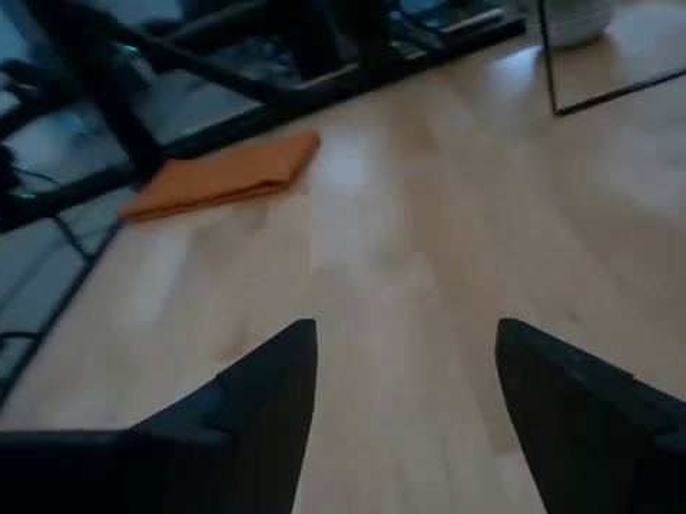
How far away does the point at 259,191 sit from the point where this was shot (m)?
The point at 259,191 sits about 0.503 m away.
camera to the point at 310,382 distance pls
Measure in m.
The point at 310,382 sits about 0.094 m away.
How far back from the lens is the point at 116,382 (m)?
0.328 m from the camera.
What is the depth value of the point at 639,115 (m)?
0.360 m.
